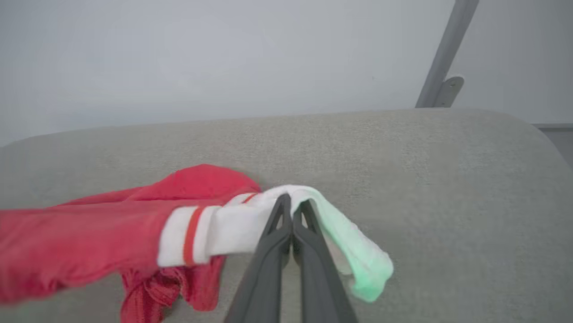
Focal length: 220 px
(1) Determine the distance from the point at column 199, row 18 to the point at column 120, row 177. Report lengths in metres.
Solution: 0.278 metres
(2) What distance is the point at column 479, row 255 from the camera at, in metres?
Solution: 0.205 metres
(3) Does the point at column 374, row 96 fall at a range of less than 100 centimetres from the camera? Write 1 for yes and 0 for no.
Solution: 1
